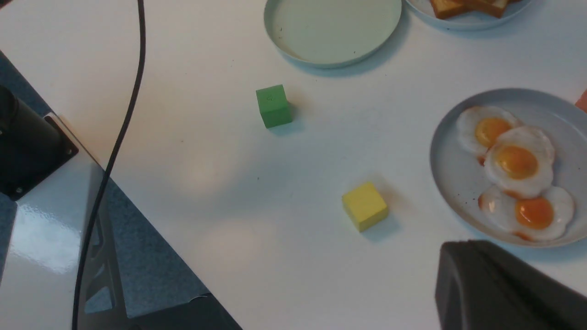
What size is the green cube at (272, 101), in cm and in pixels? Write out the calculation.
Real span ≈ 4.8 cm
Edges: (269, 87), (279, 125)
Apparent span = √((279 − 269)² + (125 − 87)²) = 39 px
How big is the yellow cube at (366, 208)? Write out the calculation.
Real span ≈ 4.4 cm
Edges: (354, 188), (376, 223)
Apparent span = √((376 − 354)² + (223 − 188)²) = 41 px
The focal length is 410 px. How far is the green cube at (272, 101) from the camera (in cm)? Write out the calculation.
Distance from the camera = focal length × real span ÷ apparent span = 410 × 4.8 ÷ 39 = 50.5 cm
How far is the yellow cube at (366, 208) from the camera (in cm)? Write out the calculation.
Distance from the camera = focal length × real span ÷ apparent span = 410 × 4.4 ÷ 41 = 44.0 cm
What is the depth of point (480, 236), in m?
0.431
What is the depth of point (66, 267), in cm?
47.5
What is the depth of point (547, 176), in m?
0.437
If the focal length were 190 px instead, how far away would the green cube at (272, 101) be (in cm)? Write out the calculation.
Distance from the camera = focal length × real span ÷ apparent span = 190 × 4.8 ÷ 39 = 23.4 cm
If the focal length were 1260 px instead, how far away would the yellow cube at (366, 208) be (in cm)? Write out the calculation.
Distance from the camera = focal length × real span ÷ apparent span = 1260 × 4.4 ÷ 41 = 135.2 cm
